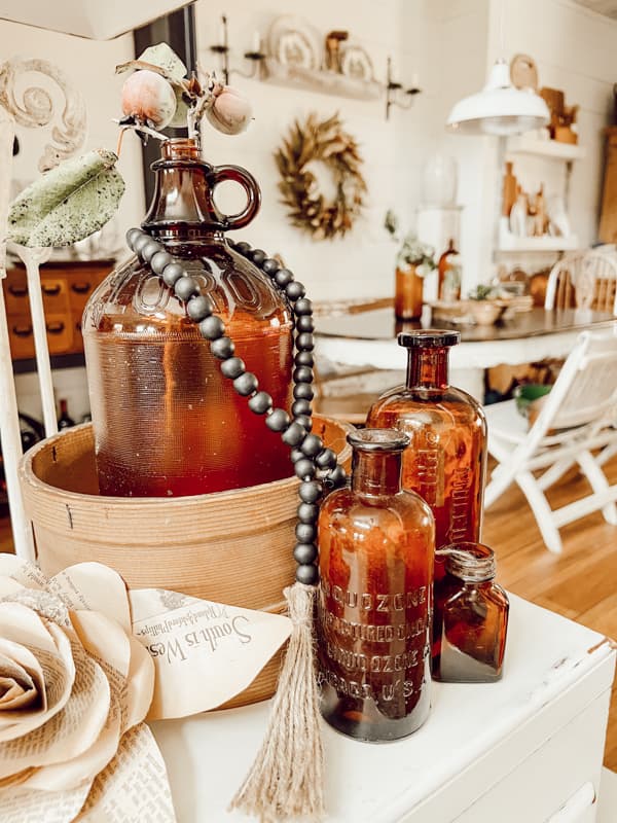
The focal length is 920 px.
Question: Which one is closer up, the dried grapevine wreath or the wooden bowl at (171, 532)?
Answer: It's the wooden bowl.

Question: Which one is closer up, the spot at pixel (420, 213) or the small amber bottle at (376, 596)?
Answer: It's the small amber bottle at (376, 596).

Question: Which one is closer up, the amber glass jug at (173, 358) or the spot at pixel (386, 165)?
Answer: It's the amber glass jug at (173, 358).

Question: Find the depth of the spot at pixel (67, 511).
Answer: Maybe 25.2 inches.

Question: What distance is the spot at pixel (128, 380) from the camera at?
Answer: 27.4 inches.

